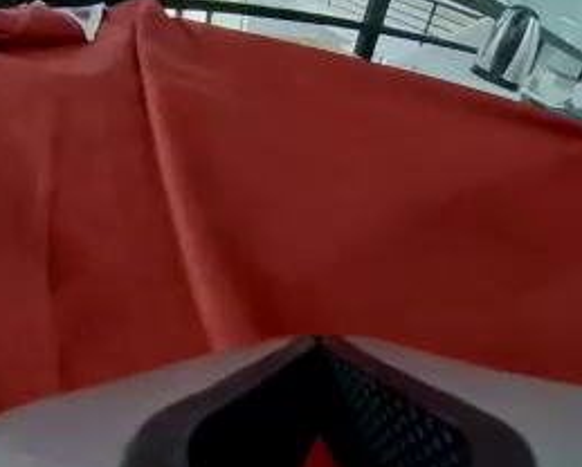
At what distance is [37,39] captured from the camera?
1.126 ft

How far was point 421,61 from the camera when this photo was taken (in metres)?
0.783

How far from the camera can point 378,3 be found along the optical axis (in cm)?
84.9

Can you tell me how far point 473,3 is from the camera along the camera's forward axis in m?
0.997

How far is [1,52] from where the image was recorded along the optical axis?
1.035ft

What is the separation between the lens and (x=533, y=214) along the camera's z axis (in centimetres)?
17.7

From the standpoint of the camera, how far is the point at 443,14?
4590 mm

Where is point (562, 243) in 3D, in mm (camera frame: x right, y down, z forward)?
(158, 12, 167)

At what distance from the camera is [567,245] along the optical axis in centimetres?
16.7

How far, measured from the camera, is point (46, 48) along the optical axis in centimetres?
35.4

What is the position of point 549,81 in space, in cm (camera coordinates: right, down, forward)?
(76.8, -42.1, 77.9)

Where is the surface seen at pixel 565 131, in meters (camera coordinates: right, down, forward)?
(0.241, -0.081, 0.237)
